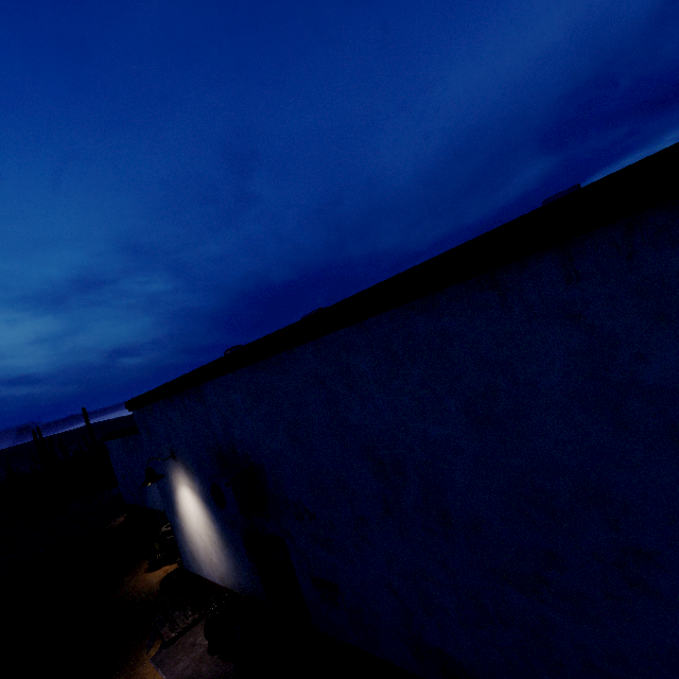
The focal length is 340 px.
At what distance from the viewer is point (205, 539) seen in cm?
703

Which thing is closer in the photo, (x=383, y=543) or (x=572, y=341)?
(x=572, y=341)

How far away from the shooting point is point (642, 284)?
6.62 ft

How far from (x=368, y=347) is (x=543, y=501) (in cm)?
190

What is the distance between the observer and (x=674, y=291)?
6.36ft

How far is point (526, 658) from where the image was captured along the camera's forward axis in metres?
2.98

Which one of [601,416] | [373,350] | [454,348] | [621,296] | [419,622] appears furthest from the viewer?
[419,622]

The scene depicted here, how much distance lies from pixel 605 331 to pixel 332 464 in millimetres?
3031

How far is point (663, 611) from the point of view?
7.48 ft

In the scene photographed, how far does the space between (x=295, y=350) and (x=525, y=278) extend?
2.56 metres

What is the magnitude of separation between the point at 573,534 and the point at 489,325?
168cm

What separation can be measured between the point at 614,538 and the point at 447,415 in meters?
1.36

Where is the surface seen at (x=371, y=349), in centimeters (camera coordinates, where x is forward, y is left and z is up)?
(337, -32, -10)

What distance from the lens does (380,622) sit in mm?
4109

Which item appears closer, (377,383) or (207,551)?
(377,383)

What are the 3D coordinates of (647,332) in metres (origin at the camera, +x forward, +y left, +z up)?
(2.05, -1.86, 0.04)

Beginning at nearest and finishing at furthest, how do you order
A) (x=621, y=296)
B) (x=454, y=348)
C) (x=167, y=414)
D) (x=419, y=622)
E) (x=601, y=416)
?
(x=621, y=296) < (x=601, y=416) < (x=454, y=348) < (x=419, y=622) < (x=167, y=414)

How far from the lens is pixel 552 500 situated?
258 centimetres

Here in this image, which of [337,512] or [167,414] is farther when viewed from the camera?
[167,414]

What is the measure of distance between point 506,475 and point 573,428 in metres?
0.68

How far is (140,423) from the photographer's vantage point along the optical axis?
8102 mm

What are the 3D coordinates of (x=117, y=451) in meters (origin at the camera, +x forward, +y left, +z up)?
(15.66, 10.26, -5.16)

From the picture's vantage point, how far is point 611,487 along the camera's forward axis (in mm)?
2324
